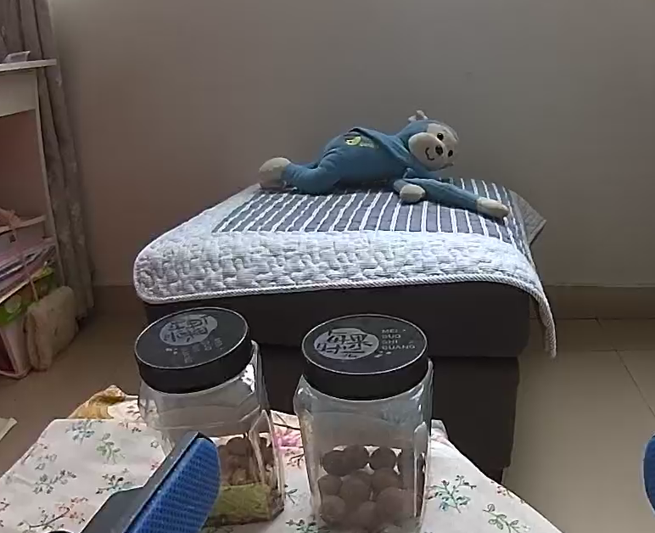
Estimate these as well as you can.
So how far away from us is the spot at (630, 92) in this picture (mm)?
1019 millimeters
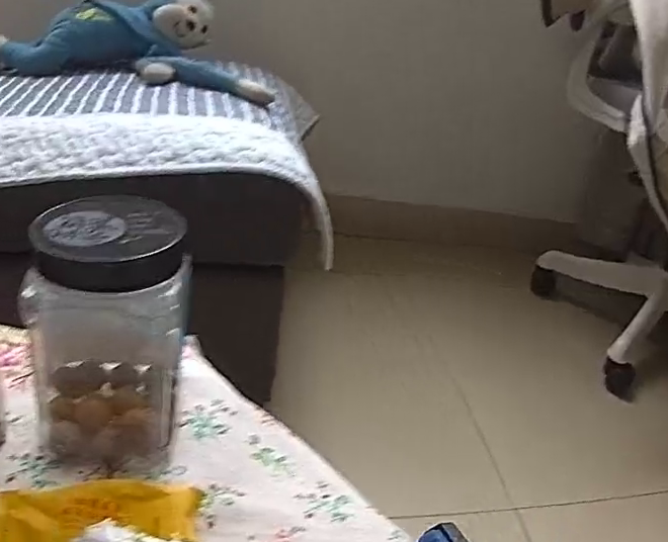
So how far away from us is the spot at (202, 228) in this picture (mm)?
632 millimeters
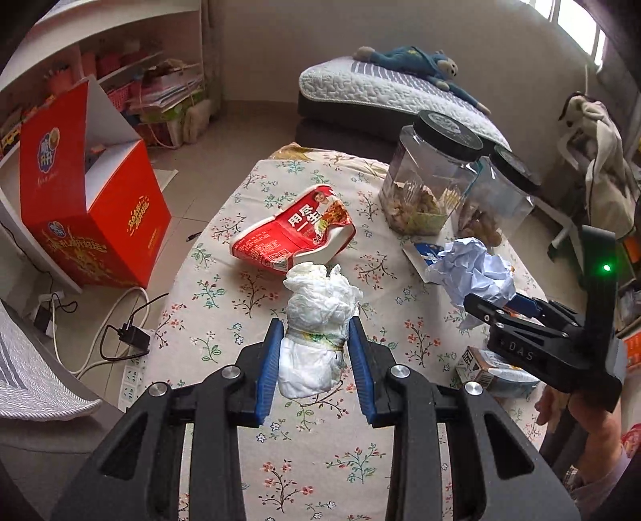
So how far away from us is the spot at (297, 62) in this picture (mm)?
819 millimeters
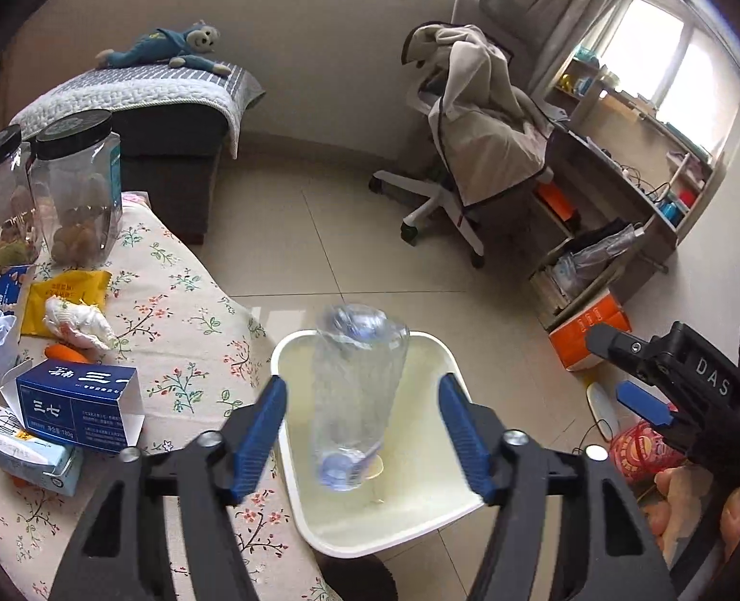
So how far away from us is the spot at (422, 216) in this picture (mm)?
1022 millimeters
